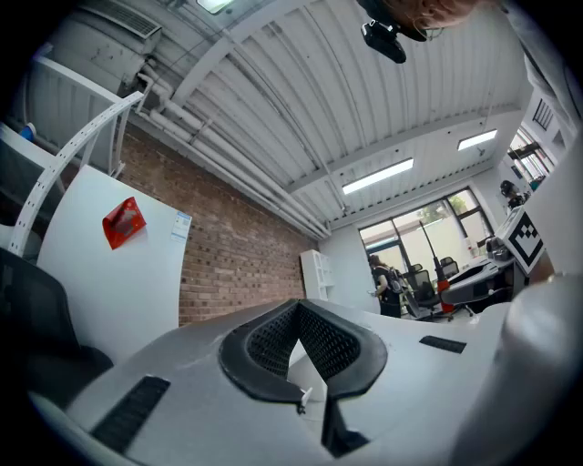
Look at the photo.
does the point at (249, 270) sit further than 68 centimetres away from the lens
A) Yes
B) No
A
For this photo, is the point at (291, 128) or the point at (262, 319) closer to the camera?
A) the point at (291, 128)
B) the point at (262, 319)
B
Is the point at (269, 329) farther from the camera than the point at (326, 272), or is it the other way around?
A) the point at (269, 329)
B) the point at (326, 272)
B
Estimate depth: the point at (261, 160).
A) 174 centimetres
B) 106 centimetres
A
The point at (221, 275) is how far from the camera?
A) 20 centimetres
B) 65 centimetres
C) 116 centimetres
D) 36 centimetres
C
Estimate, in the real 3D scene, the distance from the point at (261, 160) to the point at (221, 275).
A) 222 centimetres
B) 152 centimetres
B
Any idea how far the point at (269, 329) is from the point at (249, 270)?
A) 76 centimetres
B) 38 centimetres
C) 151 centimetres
C
